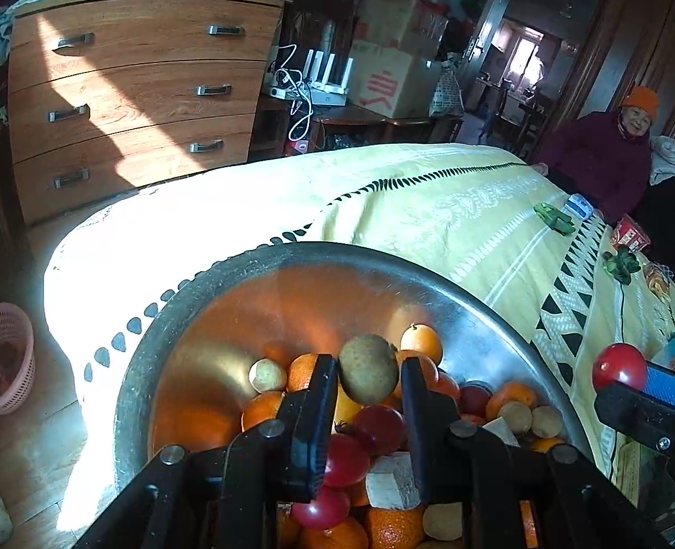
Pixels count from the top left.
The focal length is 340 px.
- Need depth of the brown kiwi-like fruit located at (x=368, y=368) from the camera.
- The brown kiwi-like fruit located at (x=368, y=368) sits about 0.107 metres away.
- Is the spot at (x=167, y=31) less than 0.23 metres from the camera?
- no
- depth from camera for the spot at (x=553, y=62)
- Around 3.051 metres.
